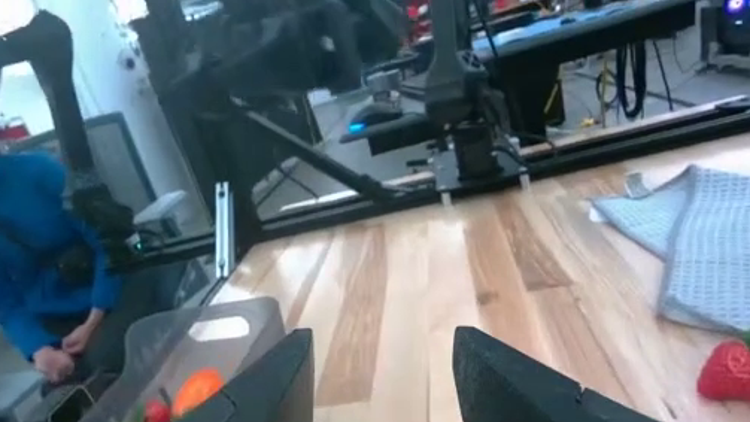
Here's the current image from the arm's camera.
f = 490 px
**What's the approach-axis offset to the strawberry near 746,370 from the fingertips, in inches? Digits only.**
4.8

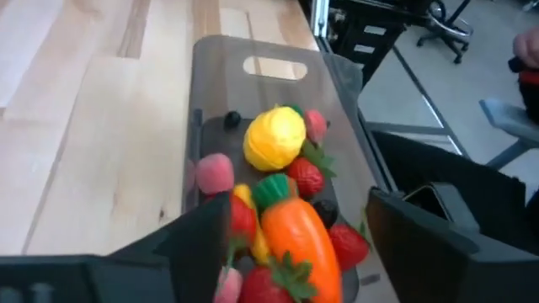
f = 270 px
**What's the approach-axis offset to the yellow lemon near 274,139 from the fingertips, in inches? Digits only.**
4.1

